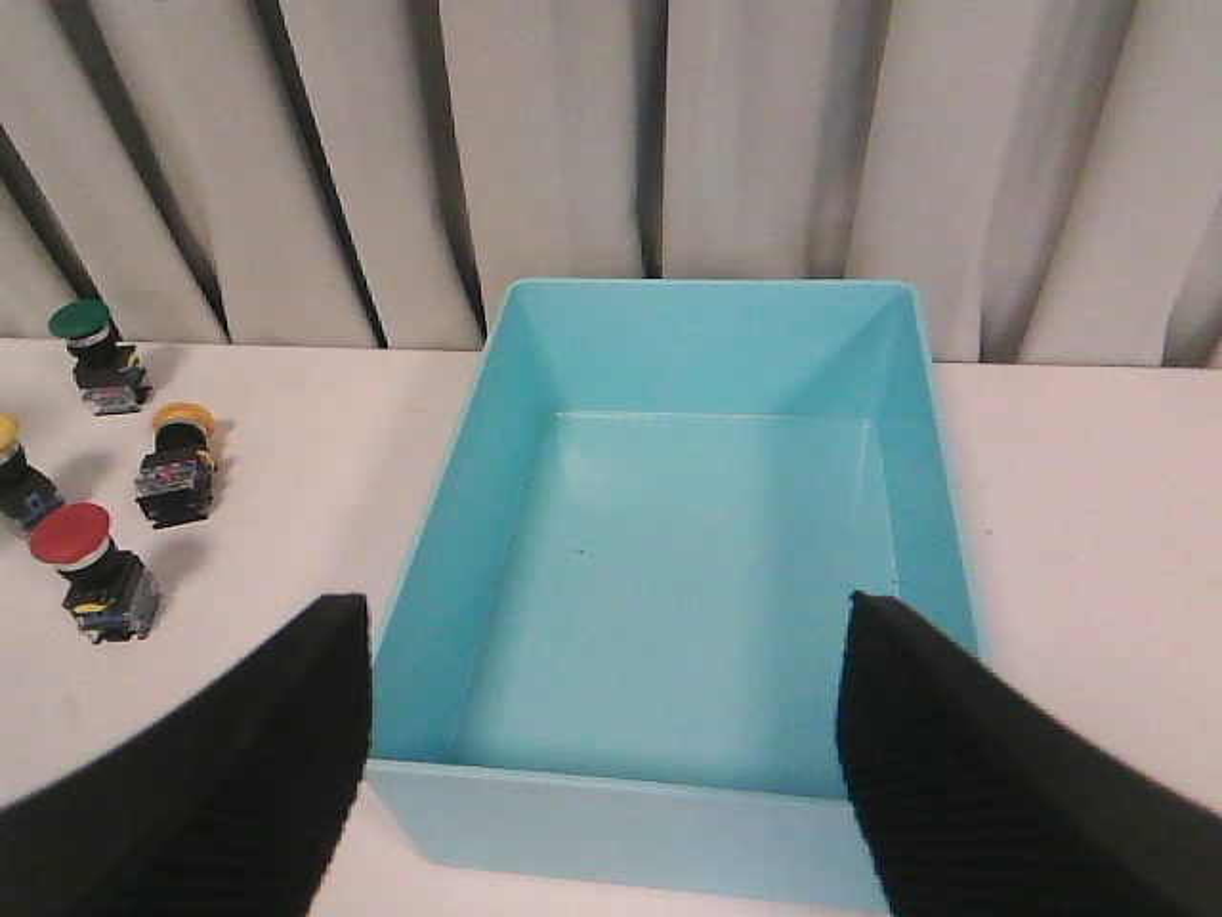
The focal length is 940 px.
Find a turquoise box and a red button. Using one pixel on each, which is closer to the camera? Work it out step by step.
Turquoise box: at (694, 459), depth ≈ 57.7 cm
Red button: at (73, 530), depth ≈ 47.2 cm
Depths: 47.2 < 57.7
Closer: red button
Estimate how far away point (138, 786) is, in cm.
7.2
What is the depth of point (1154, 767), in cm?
42.3
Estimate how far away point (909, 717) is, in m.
0.095
